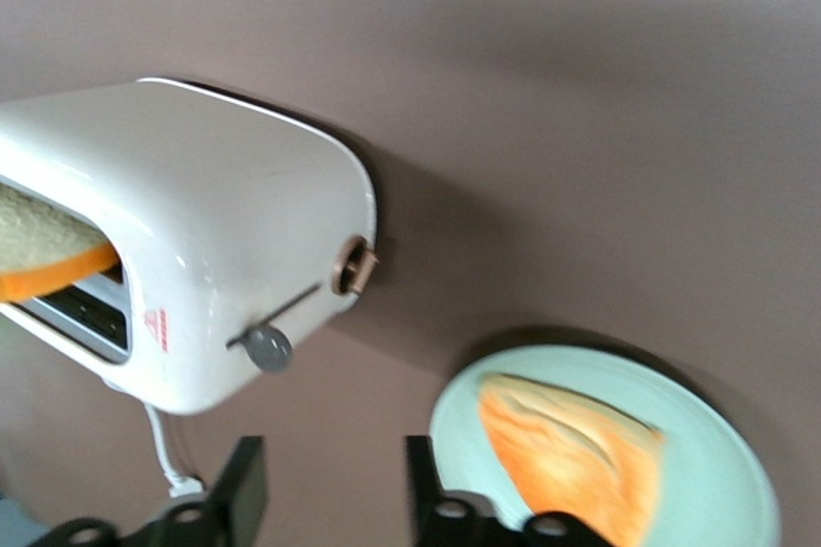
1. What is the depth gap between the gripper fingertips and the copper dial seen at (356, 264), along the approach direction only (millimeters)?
186 mm.
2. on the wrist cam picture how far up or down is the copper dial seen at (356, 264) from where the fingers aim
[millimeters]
Up 28 mm.
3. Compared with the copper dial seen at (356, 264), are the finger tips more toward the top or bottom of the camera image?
Bottom.
